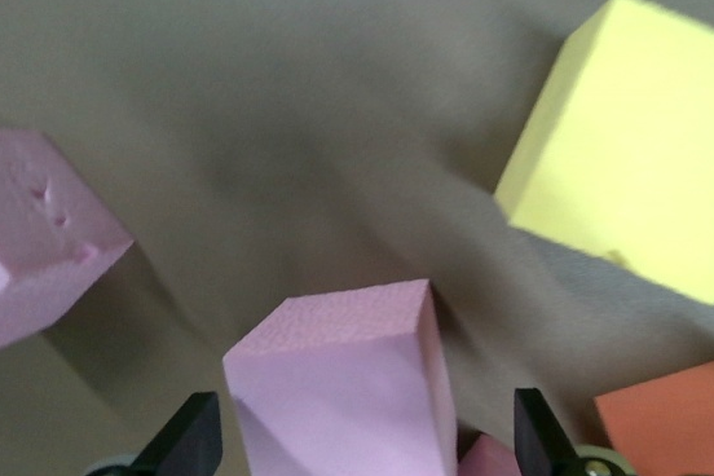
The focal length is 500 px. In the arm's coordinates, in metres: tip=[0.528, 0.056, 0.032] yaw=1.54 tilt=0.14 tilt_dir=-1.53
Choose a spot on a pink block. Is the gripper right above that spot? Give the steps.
Pink block: at (355, 399)
Going straight down, the gripper lands at: (368, 396)
Offset right in the image ≈ 0.002 m
Offset up in the image ≈ 0.013 m
Image right, in the arm's axes = (cos(yaw), sin(yaw)) = (cos(1.54), sin(1.54)) = (0.031, 1.000)
Image up, in the arm's axes = (-sin(yaw), cos(yaw)) = (-1.000, 0.031)
Move = offset right × image right + offset up × image up = 0.002 × (0.031, 1.000) + 0.013 × (-1.000, 0.031) = (-0.013, 0.002) m
Goal = tip + move = (0.528, 0.056) + (-0.013, 0.002) = (0.515, 0.058) m
Length of the move = √((-0.013)² + 0.002²) = 0.013 m
Lined up (within 0.02 m)? 0.013 < 0.02, so yes
